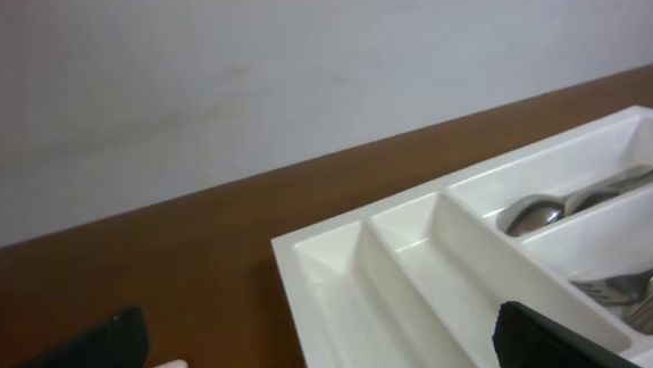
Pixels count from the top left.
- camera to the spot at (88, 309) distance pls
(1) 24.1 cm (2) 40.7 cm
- (2) 40.7 cm
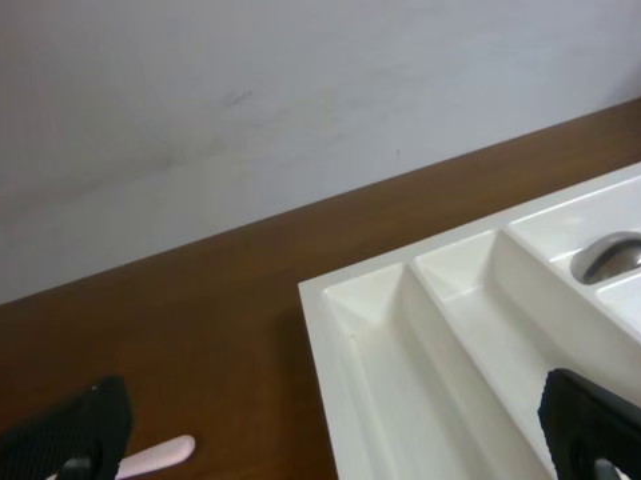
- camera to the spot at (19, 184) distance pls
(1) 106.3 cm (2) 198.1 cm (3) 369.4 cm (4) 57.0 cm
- (4) 57.0 cm
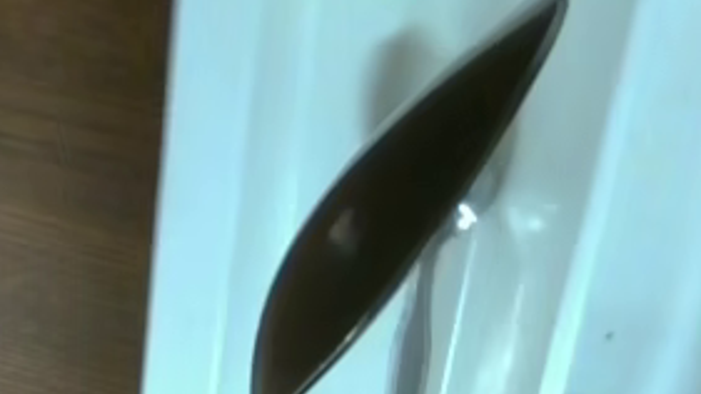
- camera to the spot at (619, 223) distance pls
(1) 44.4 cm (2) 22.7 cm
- (2) 22.7 cm
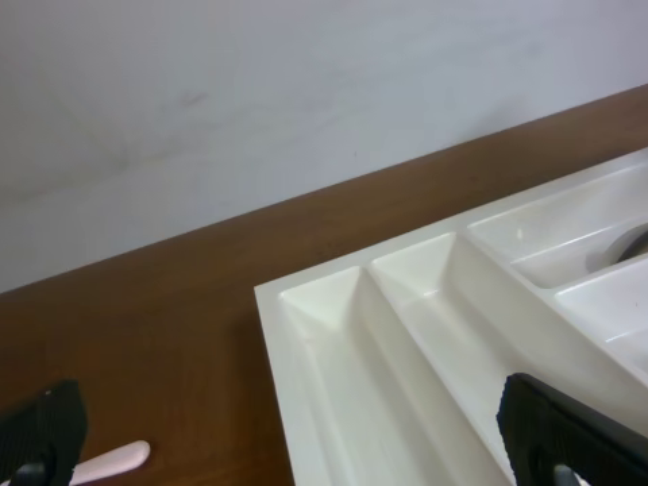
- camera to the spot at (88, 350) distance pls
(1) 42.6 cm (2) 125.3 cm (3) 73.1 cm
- (1) 42.6 cm
